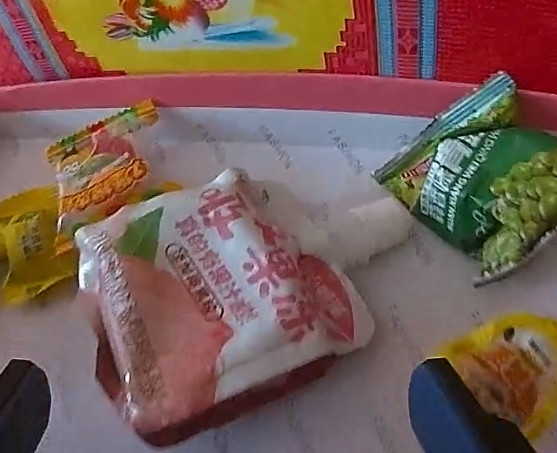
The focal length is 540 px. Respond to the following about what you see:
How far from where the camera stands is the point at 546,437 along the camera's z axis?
0.132 m

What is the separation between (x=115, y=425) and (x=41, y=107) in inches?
5.61

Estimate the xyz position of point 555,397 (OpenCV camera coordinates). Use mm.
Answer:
(75, 45, 124)

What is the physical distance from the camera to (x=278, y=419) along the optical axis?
14.9cm

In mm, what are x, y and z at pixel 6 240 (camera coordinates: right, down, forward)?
(-98, 6, 176)

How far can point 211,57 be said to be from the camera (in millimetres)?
184

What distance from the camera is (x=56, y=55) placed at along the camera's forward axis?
0.197 m

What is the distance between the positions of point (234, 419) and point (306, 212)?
71 mm

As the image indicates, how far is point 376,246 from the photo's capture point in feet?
0.552

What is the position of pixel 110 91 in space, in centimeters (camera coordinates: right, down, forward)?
(-6.7, -5.5, 20.4)

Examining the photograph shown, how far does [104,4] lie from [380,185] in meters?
0.117

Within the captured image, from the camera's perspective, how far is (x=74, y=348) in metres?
0.171

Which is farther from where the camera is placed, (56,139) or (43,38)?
(56,139)

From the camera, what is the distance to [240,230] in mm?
151

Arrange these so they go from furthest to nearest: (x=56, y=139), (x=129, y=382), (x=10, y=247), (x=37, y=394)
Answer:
(x=56, y=139) > (x=10, y=247) > (x=129, y=382) > (x=37, y=394)

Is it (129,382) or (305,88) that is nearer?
(129,382)

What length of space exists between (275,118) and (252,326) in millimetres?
91

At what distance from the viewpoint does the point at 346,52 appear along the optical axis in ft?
0.559

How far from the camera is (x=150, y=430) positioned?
126 millimetres

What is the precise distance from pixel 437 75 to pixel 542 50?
0.037 meters

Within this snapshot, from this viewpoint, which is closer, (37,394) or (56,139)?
(37,394)

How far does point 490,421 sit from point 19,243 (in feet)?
0.527

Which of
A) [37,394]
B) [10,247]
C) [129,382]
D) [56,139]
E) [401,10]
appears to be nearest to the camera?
[37,394]
